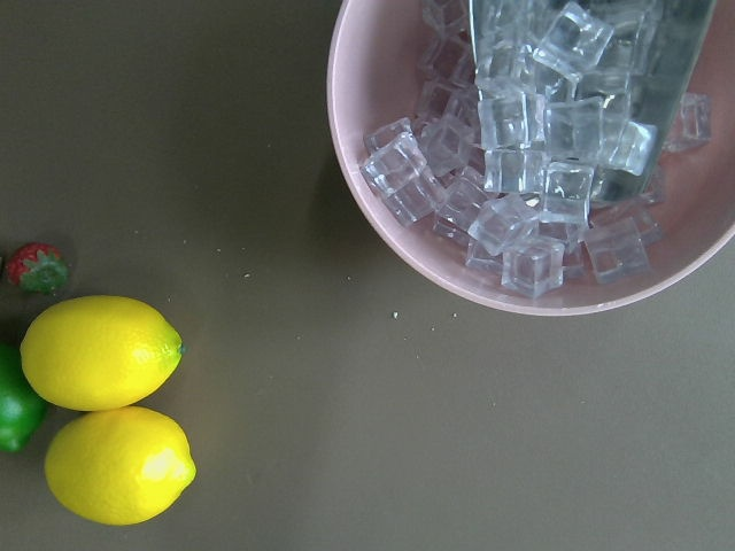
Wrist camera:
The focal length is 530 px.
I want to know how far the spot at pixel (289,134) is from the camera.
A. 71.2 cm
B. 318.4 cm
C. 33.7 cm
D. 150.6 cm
C. 33.7 cm
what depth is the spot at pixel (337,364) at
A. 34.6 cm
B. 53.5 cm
A. 34.6 cm
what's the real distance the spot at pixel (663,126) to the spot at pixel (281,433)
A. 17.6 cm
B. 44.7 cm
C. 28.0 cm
C. 28.0 cm
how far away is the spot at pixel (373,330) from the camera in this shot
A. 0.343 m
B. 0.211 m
A. 0.343 m
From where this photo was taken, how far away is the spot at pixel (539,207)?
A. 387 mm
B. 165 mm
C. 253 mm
C. 253 mm
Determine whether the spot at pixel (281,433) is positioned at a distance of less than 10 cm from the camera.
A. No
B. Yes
A. No
